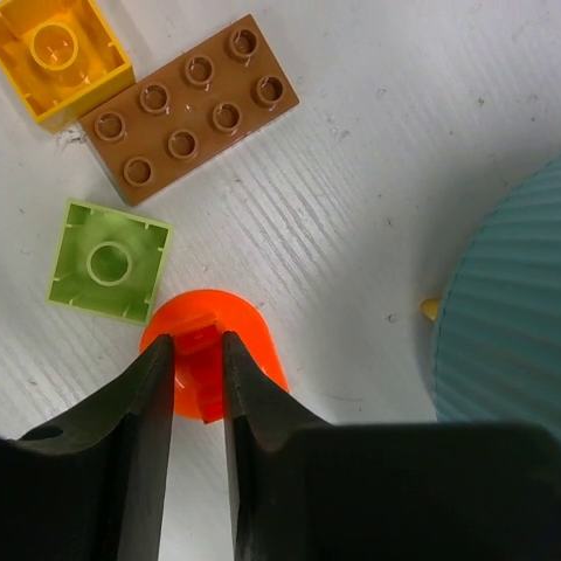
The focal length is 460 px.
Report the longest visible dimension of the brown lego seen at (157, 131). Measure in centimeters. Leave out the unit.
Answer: 6.3
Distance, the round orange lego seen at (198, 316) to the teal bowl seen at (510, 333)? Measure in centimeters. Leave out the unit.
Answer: 8.6
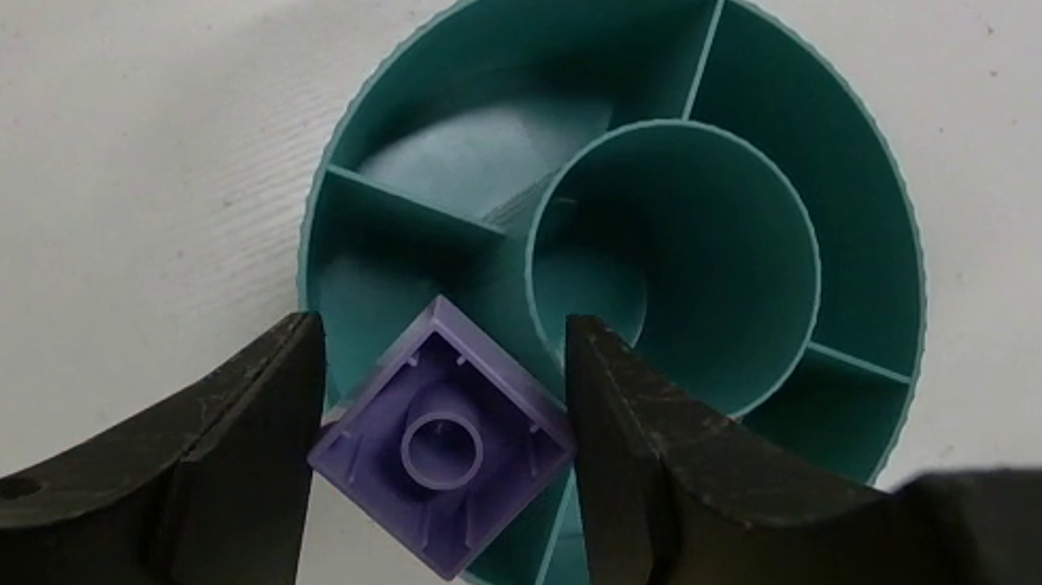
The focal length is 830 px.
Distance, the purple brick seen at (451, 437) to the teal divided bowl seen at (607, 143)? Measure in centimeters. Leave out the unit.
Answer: 6.7
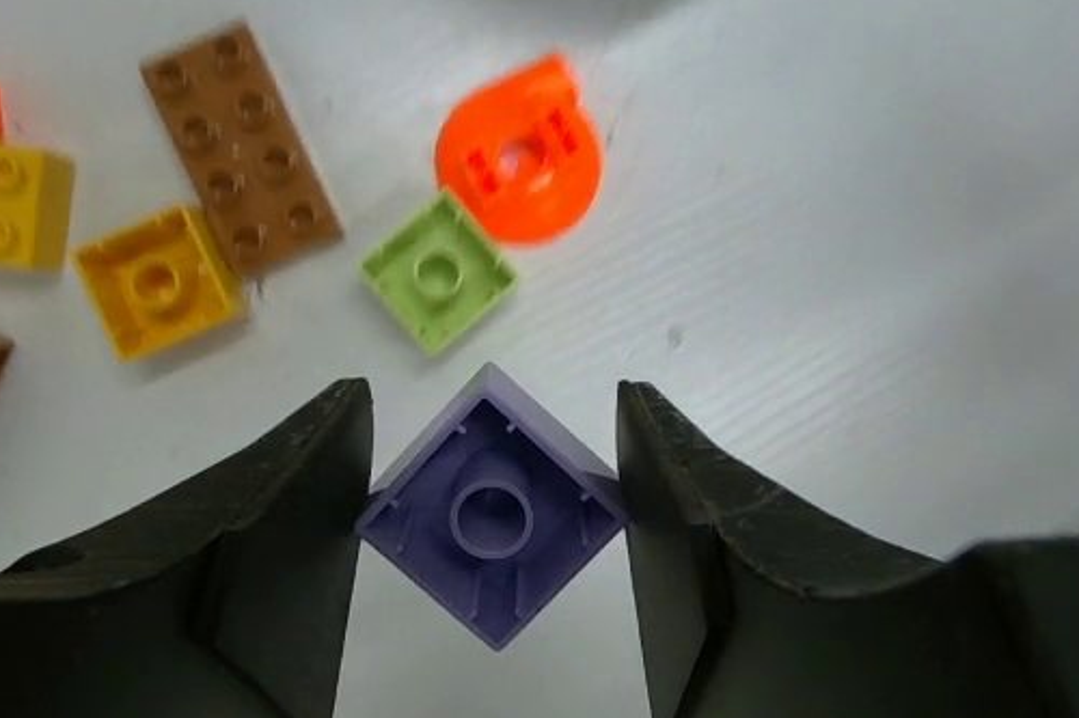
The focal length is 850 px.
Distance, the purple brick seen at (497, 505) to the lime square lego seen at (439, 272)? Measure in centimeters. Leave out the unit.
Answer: 9.9
